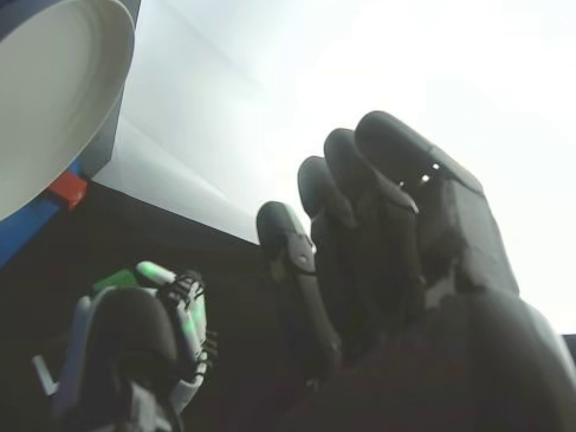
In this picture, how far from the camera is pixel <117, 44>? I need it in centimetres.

35.1

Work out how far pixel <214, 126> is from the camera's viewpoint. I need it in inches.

19.2

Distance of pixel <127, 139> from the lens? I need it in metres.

0.545

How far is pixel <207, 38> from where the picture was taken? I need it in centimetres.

40.5

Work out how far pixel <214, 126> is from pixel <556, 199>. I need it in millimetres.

416

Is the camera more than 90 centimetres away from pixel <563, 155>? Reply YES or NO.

NO.

